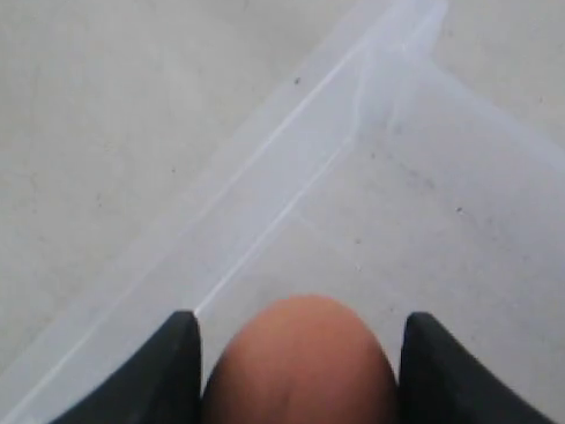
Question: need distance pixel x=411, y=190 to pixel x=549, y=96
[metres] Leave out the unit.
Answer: 0.073

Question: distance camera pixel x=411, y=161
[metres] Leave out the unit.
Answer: 0.226

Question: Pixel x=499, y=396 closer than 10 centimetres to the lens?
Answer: Yes

